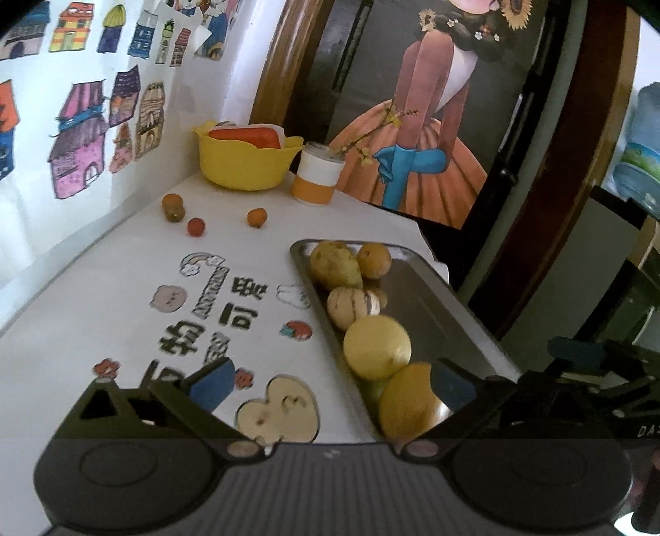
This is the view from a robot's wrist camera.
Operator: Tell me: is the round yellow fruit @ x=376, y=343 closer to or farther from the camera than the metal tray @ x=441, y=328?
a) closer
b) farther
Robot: a
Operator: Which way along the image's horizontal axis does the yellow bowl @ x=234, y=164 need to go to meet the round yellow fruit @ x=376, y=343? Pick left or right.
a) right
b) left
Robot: a
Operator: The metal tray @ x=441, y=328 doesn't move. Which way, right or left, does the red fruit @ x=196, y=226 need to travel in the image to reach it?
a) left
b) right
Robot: b
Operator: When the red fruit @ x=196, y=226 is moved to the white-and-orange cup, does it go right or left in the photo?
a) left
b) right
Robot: b
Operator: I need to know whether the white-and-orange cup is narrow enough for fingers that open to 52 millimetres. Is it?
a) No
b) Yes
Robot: a
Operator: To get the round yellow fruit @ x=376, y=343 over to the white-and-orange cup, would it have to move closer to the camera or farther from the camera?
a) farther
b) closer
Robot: a
